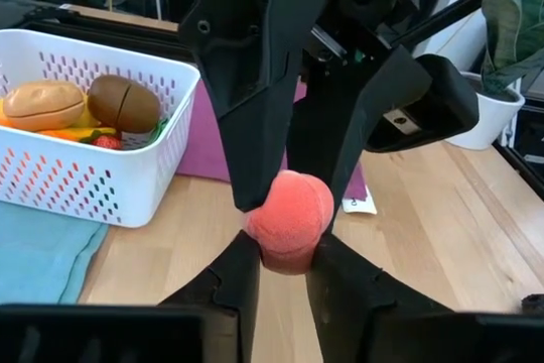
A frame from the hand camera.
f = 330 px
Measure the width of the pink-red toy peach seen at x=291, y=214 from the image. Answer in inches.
roughly 0.7 inches
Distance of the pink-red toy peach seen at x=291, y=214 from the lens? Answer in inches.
roughly 3.5 inches
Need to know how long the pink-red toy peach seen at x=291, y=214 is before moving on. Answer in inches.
roughly 1.1 inches
